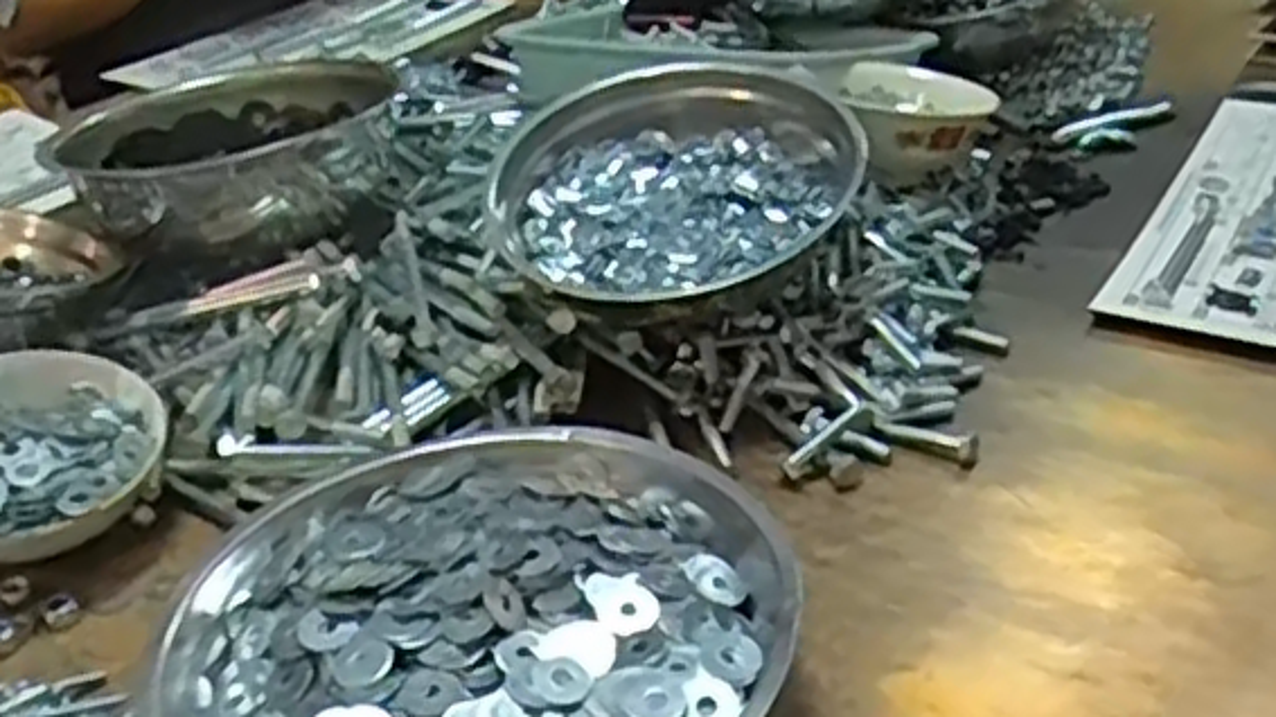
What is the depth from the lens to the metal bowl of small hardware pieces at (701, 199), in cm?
78.3
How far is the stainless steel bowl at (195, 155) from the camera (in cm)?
94.9
